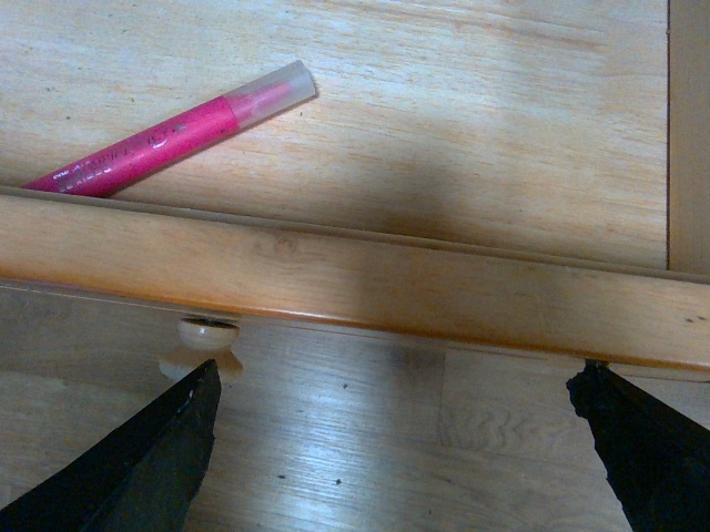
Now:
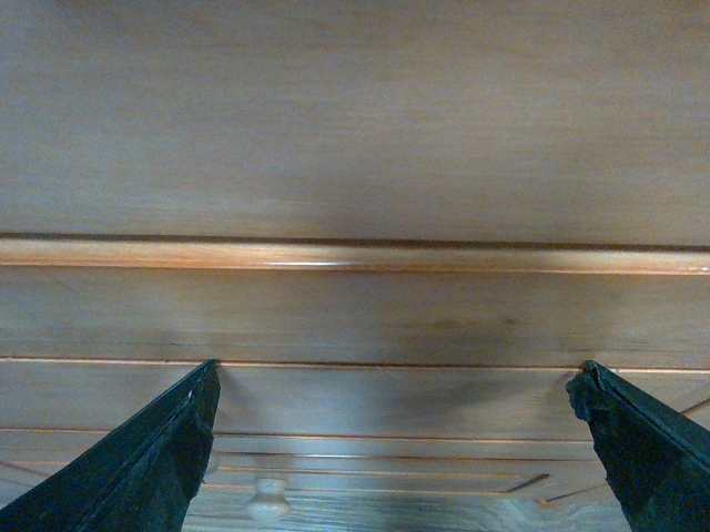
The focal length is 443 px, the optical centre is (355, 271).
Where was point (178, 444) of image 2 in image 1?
on the gripper
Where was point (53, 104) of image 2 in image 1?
out of view
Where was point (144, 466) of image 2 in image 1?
on the gripper
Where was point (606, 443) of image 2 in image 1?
on the gripper
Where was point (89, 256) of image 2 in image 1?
out of view
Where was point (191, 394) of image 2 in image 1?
on the gripper
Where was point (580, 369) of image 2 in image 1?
on the gripper
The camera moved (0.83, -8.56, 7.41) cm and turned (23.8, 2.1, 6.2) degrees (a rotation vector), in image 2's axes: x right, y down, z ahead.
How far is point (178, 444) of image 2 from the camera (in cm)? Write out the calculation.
Same point in image 1: it moves with the camera, so can't triangulate
Depth ≈ 8.1 cm
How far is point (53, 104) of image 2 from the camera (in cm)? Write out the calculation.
Same point in image 1: out of view, so can't triangulate
Depth ≈ 5.4 cm
